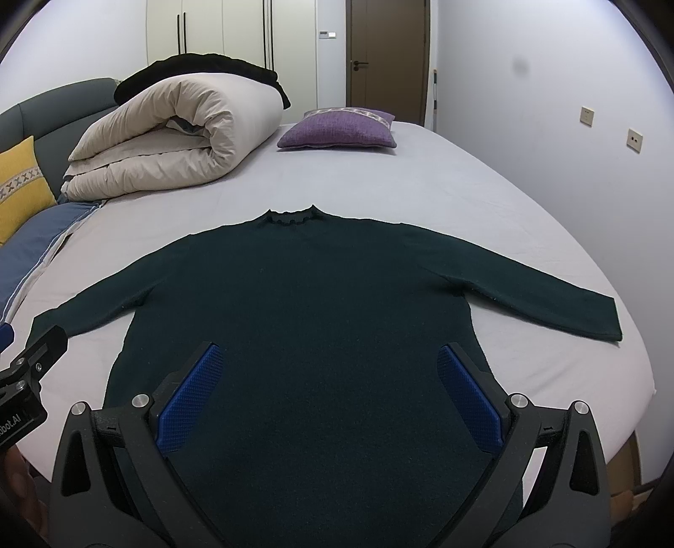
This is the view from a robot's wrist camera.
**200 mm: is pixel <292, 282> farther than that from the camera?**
Yes

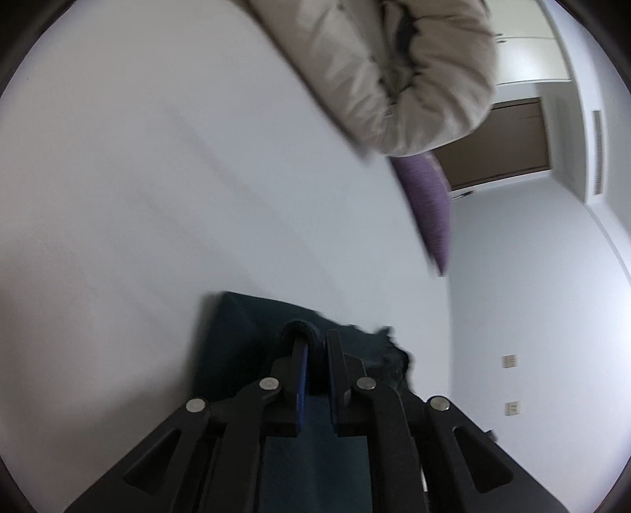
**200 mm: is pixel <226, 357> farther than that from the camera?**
No

